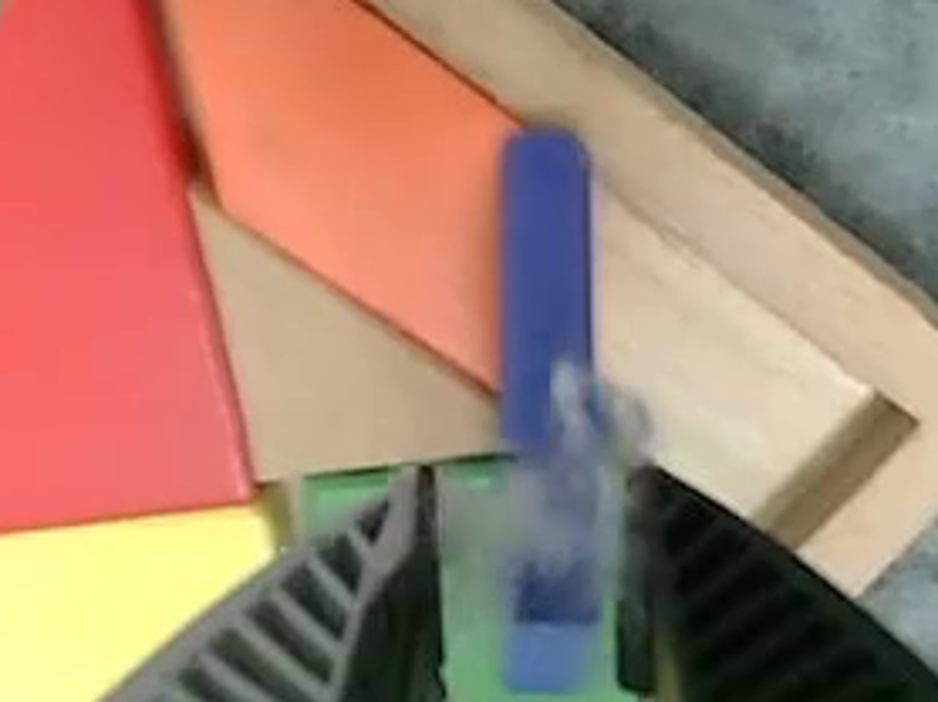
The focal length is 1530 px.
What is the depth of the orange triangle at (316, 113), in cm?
14.9
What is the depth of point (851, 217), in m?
0.15
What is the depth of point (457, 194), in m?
0.14
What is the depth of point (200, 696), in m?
0.10
